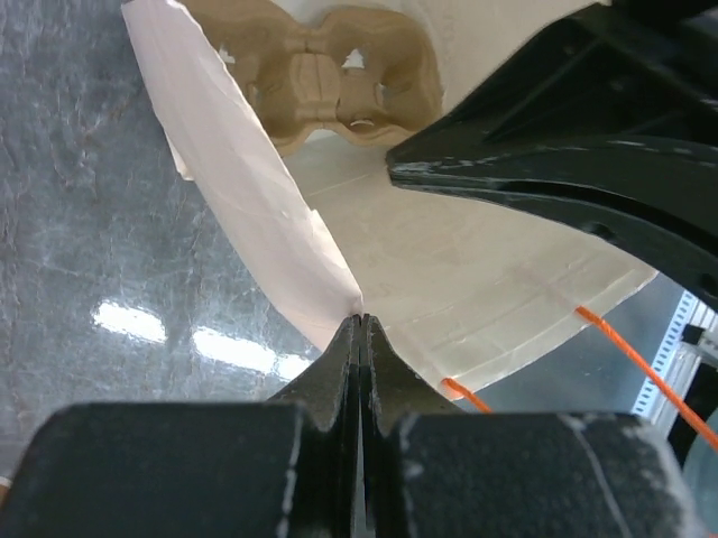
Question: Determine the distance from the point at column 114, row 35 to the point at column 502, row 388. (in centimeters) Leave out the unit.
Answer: 50.3

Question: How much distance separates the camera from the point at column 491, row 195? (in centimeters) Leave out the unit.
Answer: 15.2

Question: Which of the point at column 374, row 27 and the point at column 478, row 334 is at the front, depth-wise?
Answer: point at column 478, row 334

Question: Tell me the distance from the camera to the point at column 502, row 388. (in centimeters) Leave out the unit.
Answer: 52.1

